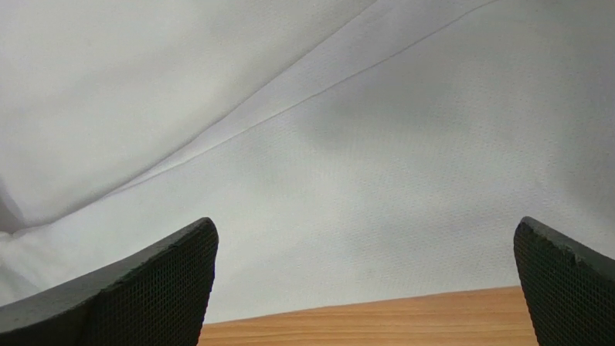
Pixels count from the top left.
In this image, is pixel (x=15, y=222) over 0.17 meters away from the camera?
yes

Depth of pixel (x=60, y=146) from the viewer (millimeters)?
275 millimeters, roughly.

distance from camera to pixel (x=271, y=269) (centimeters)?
I'd say 25.2 centimeters.

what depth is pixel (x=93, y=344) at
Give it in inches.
The depth is 3.4 inches.

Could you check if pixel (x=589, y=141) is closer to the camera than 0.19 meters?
yes

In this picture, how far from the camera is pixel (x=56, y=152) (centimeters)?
Pixel (x=56, y=152) sits about 27.9 centimeters away.

